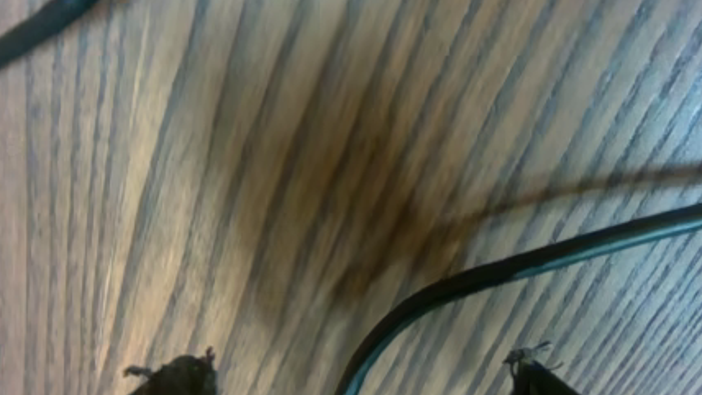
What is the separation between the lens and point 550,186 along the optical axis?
0.10m

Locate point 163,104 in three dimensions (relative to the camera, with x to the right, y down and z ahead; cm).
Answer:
(-3.8, -1.9, 10.8)

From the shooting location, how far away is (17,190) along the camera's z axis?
0.12 meters

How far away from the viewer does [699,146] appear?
9.5 cm

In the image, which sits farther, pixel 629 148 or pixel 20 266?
pixel 20 266

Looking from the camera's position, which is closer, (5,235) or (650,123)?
(650,123)

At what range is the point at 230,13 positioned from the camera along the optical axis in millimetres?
99

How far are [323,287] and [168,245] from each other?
1.44 inches

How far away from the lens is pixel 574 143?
98mm

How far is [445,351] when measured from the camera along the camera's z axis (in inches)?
4.80

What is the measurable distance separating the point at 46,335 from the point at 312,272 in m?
0.07

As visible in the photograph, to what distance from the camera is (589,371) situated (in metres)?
0.12

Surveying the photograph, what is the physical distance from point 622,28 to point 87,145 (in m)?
0.11

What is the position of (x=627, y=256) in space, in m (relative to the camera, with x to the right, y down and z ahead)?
(0.056, 0.012, 0.106)

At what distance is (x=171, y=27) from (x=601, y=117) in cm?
8.2

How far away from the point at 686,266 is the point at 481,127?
51 millimetres

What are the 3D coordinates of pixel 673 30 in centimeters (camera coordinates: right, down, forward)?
(5.5, -2.9, 8.8)

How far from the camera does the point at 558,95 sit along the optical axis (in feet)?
0.31

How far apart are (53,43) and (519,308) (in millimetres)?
110

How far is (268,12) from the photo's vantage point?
97 millimetres

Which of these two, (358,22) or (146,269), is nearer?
(358,22)
